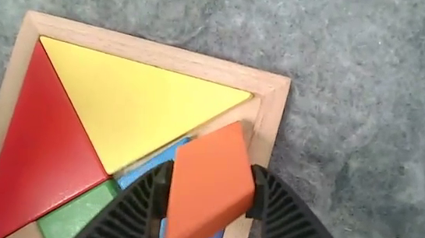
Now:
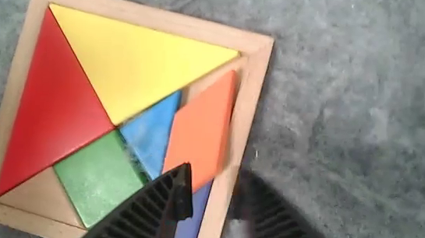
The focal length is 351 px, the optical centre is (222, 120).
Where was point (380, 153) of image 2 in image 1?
[415, 214]
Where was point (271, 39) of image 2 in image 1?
[288, 79]
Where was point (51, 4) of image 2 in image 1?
[42, 36]
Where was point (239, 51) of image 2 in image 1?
[252, 92]
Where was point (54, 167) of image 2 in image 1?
[38, 222]
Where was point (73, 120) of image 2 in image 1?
[61, 168]
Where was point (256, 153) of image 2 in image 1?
hidden
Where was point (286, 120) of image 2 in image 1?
[305, 172]
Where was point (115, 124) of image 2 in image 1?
[109, 174]
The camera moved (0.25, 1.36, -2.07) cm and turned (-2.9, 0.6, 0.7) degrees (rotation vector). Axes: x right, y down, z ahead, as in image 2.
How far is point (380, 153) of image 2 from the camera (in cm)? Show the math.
Match in image 1: (415, 214)
Lens distortion: small
Without the rotation = (415, 214) rotated by (2.9, -0.6, -0.7) degrees = (409, 192)
Parallax in y = 192 - 153 = 39 px
Pixels from centre = 192 - 120 = 72 px
Depth = (focal length · move down - pixels from centre · move ahead) / parallax = (351 · 1.36 - 72 · (-2.07)) / 39 = (477.36 - (-149.04)) / 39 = 626.4 / 39 = 16.1 cm
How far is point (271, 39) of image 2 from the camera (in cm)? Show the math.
Match in image 1: (288, 79)
Lens distortion: small
Without the rotation = (288, 79) rotated by (2.9, -0.6, -0.7) degrees = (284, 60)
Parallax in y = 60 - 39 = 21 px
Pixels from centre = 60 - 120 = -60 px
Depth = (focal length · move down - pixels from centre · move ahead) / parallax = (351 · 1.36 - (-60) · (-2.07)) / 21 = (477.36 - 124.2) / 21 = 353.16 / 21 = 16.8 cm
